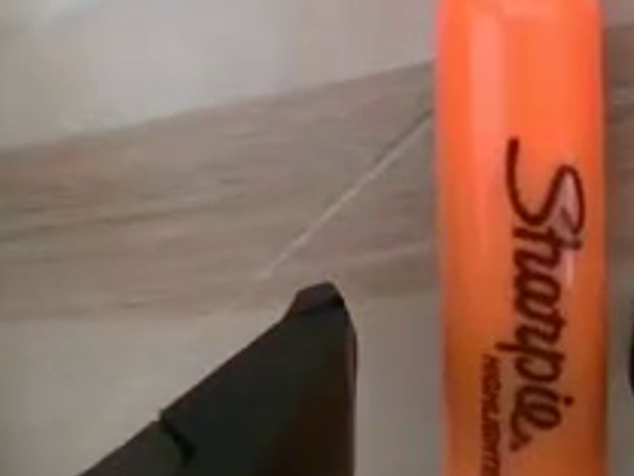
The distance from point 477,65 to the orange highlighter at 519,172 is 0.4 inches.
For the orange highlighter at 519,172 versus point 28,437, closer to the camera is the orange highlighter at 519,172.
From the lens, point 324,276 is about 4.6 inches away.
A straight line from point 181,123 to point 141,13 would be 0.5 inches long.
